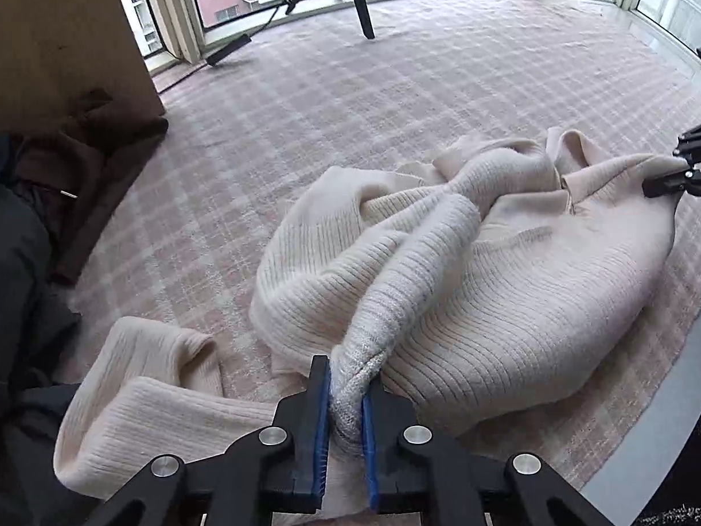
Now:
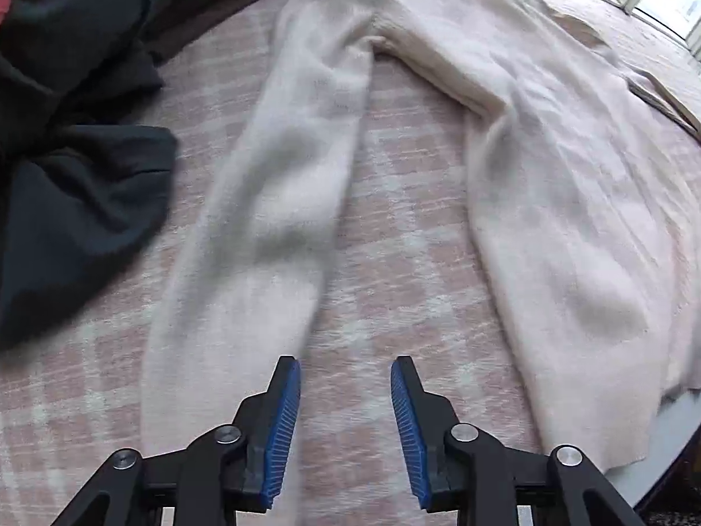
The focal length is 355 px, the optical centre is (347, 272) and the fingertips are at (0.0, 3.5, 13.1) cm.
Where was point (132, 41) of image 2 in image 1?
[40, 292]
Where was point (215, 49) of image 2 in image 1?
[109, 260]
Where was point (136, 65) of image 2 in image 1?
[51, 311]
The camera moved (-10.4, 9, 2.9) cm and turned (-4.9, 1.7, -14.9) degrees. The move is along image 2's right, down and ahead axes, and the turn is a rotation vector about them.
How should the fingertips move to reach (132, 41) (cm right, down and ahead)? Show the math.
In image 1: (40, 292)
Lens distortion: too large to triangulate
Depth by eye ≈ 16.5 cm
Right of the camera ≈ -14.2 cm
Down from the camera ≈ -15.3 cm
Offset = (right, down, depth) - fingertips = (-14.2, -15.3, 16.5) - (0.0, 3.5, 13.1) = (-14.2, -18.8, 3.4) cm
Would the fingertips close on that exact spot? no
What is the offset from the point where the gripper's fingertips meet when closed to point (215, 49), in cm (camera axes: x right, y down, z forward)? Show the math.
In image 1: (109, 260)
Lens distortion: too large to triangulate
Depth by eye ≈ 22.8 cm
Right of the camera ≈ -10.6 cm
Down from the camera ≈ -17.9 cm
Offset = (right, down, depth) - fingertips = (-10.6, -17.9, 22.8) - (0.0, 3.5, 13.1) = (-10.6, -21.4, 9.7) cm
Would the fingertips close on that exact spot? no
